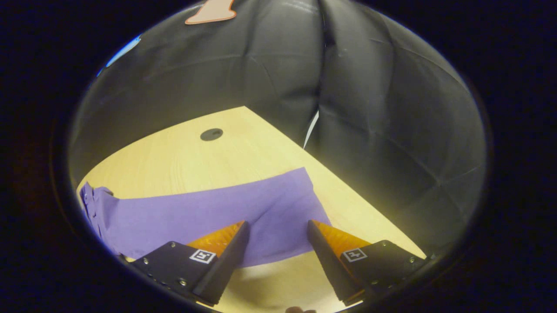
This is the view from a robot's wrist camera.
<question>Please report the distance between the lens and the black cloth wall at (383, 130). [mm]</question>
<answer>342 mm</answer>
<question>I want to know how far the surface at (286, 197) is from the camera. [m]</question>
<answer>0.169 m</answer>
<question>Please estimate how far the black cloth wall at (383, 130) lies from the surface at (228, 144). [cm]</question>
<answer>44.0 cm</answer>
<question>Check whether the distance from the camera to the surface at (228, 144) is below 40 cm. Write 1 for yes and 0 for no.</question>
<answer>1</answer>
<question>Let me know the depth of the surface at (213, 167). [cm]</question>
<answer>21.2 cm</answer>
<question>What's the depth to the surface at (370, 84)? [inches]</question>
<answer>11.8 in</answer>
